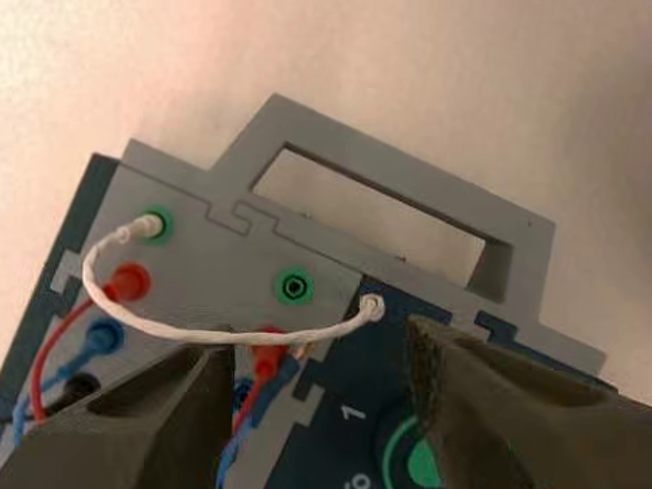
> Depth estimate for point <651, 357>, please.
32.3 cm
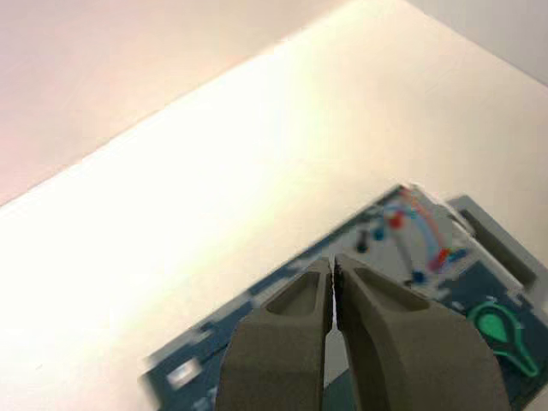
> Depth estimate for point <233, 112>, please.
56.8 cm
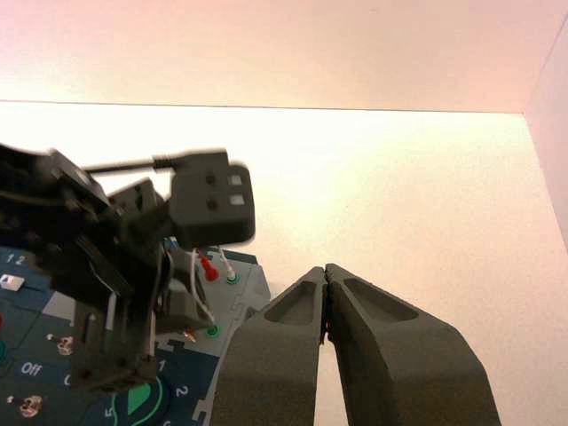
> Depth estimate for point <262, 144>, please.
62.5 cm
